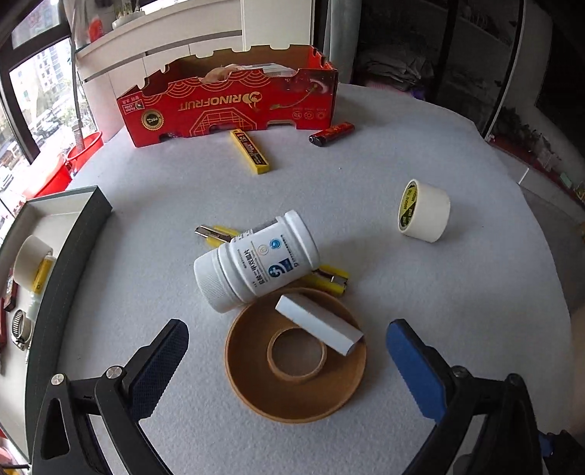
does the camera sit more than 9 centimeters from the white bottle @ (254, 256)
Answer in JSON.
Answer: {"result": true}
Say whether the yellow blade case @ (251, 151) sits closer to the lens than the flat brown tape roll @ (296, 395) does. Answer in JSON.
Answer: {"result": false}
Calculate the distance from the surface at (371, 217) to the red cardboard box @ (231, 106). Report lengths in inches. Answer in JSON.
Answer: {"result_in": 8.4}
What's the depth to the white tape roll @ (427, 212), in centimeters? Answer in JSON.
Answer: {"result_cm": 15.9}
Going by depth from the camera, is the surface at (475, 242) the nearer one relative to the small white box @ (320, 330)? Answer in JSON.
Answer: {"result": false}
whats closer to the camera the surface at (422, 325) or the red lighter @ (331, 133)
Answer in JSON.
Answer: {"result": "surface at (422, 325)"}
